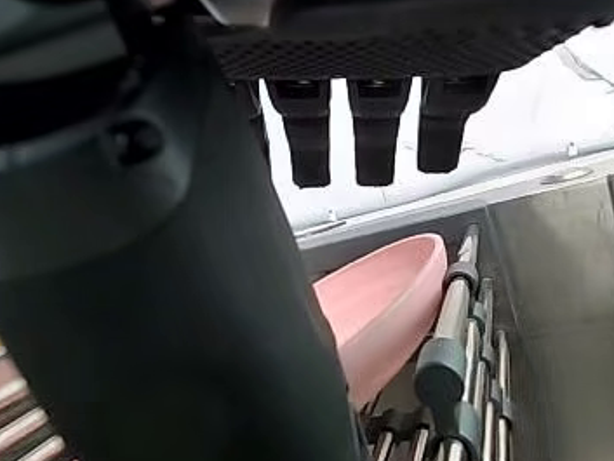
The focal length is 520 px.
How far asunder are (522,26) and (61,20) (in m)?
0.053

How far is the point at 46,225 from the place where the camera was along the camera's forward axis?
53mm

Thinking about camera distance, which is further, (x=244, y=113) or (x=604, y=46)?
(x=604, y=46)

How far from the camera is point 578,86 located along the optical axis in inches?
15.33

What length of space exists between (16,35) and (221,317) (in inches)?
1.44

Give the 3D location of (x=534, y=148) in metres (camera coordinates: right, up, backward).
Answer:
(0.181, 0.066, -0.408)

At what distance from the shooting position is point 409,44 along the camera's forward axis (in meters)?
0.074

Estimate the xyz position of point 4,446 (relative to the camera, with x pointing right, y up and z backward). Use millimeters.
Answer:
(-137, -98, -251)

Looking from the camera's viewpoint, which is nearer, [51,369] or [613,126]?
[51,369]

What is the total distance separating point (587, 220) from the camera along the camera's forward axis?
26.9 centimetres

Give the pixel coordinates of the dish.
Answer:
(376, 296)

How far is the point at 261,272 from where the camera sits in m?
0.064

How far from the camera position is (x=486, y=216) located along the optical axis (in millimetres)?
287

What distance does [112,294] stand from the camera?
5.6 cm

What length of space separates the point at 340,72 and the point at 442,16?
1.00 inches

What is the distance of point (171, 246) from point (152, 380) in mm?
16

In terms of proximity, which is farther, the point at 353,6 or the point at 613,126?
the point at 613,126

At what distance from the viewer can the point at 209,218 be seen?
0.192 feet
